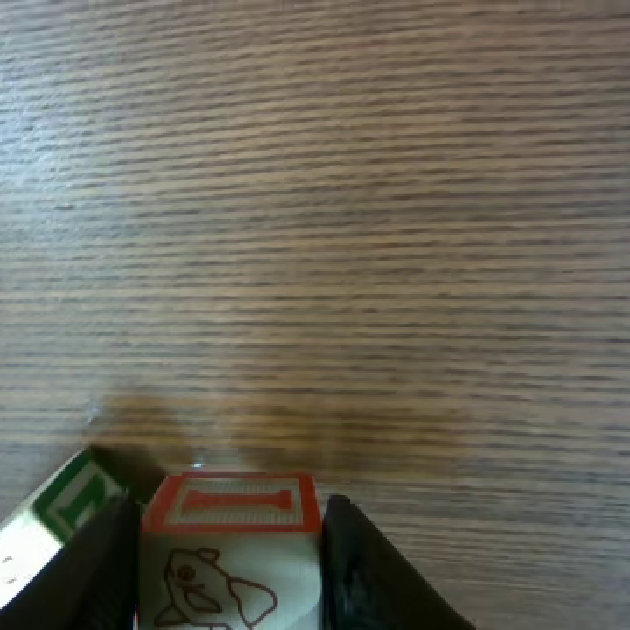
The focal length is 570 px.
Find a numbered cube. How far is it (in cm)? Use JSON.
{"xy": [228, 524], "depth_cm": 8.9}
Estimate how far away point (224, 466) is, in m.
0.138
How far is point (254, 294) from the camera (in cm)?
12.6
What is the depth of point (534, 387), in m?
0.120
